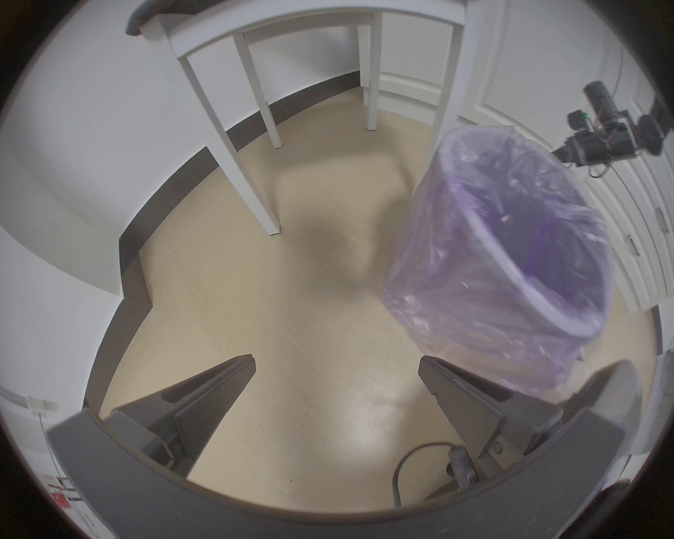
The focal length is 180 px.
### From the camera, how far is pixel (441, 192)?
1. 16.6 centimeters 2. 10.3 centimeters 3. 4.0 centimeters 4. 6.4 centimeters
2.

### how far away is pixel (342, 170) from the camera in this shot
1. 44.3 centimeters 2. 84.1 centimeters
1.

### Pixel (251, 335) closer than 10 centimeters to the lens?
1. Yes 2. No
2.

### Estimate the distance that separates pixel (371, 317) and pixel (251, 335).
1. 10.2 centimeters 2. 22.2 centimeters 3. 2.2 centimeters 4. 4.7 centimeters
2.

